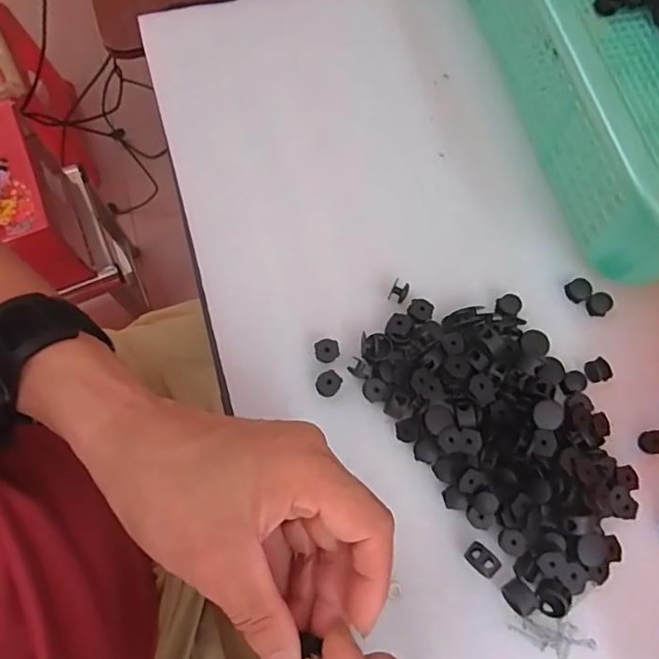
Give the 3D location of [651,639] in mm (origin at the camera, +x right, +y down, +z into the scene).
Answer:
(166, 161, 271)

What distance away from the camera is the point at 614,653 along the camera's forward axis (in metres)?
0.269

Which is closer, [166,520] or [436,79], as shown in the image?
[166,520]

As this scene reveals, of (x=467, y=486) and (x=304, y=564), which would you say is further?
(x=467, y=486)

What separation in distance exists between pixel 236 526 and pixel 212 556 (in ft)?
0.048

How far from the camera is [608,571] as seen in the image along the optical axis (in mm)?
275

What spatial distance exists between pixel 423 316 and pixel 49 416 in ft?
0.652

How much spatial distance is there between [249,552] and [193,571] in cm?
2.3

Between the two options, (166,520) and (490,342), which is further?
(490,342)

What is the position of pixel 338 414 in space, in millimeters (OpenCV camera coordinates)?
(5, 49, 300)

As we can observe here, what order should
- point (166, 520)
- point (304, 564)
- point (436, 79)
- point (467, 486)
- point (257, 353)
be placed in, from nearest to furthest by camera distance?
point (166, 520) → point (304, 564) → point (467, 486) → point (257, 353) → point (436, 79)

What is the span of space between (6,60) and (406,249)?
92.9 centimetres

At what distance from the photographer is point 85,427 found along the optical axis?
22.0 cm

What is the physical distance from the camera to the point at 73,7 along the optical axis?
1.454 m

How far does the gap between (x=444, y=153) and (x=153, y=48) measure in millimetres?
204

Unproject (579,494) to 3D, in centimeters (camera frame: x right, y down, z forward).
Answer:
(12.7, 8.4, 27.0)

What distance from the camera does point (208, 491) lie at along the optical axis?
0.665 ft

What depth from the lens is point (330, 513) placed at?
20.3cm

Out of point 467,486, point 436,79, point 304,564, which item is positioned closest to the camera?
point 304,564

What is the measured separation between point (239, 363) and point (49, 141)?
92.6 centimetres

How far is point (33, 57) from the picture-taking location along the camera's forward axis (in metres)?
1.016

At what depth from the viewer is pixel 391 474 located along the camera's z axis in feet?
0.962

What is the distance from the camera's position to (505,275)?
0.329 meters
